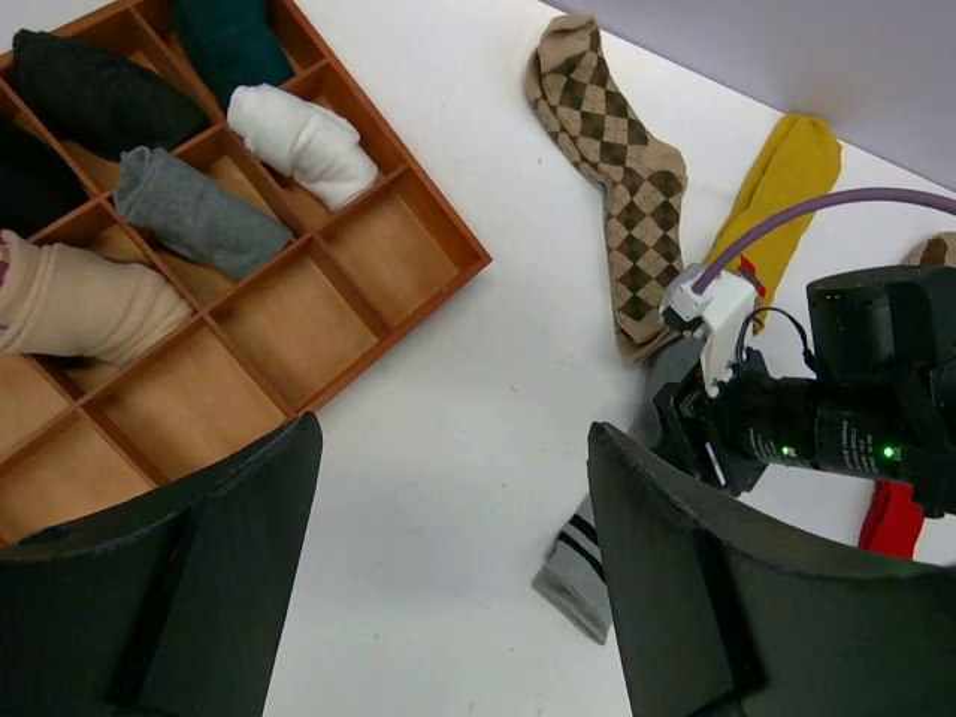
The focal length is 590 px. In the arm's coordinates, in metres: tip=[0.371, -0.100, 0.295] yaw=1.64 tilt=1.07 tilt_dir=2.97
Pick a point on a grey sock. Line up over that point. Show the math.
Grey sock: pixel (206, 224)
Spot straight below the gripper: (307, 437)
Gap right in the picture ≈ -0.072 m
Gap up in the picture ≈ 0.123 m
Picture right, in the arm's axes = (cos(yaw), sin(yaw)) = (cos(1.64), sin(1.64)) = (-0.069, 0.998)
Picture up, in the arm's axes = (-sin(yaw), cos(yaw)) = (-0.998, -0.069)
Move = gap right * picture right + gap up * picture up = -0.072 * (-0.069, 0.998) + 0.123 * (-0.998, -0.069) = (-0.118, -0.080) m
Target = tip + move = (0.371, -0.100) + (-0.118, -0.080) = (0.253, -0.180) m
Distance to move = sqrt((-0.118)^2 + (-0.080)^2) = 0.143 m
Lined up before moving (within 0.02 m)? 0.143 >= 0.02, so no
